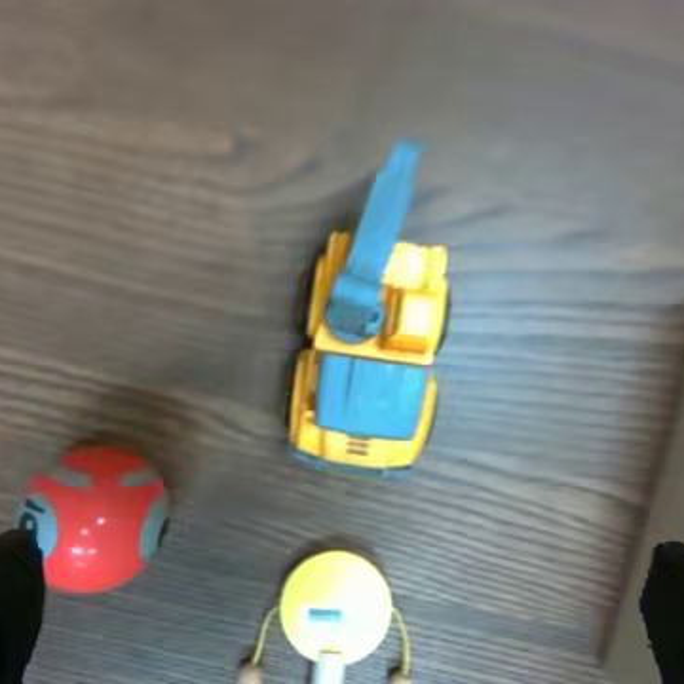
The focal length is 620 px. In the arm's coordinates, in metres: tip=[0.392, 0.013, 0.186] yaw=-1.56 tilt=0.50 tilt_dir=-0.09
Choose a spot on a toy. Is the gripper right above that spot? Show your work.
Toy: pixel (365, 386)
Where the gripper would land: (325, 445)
Gap right in the picture ≈ 0.013 m
Gap up in the picture ≈ 0.024 m
Picture right, in the arm's axes = (cos(yaw), sin(yaw)) = (cos(-1.56), sin(-1.56)) = (0.011, -1.000)
Picture up, in the arm's axes = (-sin(yaw), cos(yaw)) = (1.000, 0.011)
Move = gap right × picture right + gap up × picture up = 0.013 × (0.011, -1.000) + 0.024 × (1.000, 0.011) = (0.024, -0.013) m
Target = tip + move = (0.392, 0.013) + (0.024, -0.013) = (0.416, 0.000) m
Distance to move = √(0.024² + (-0.013)²) = 0.027 m
Lined up (within 0.02 m)? 0.027 ≥ 0.02, so no
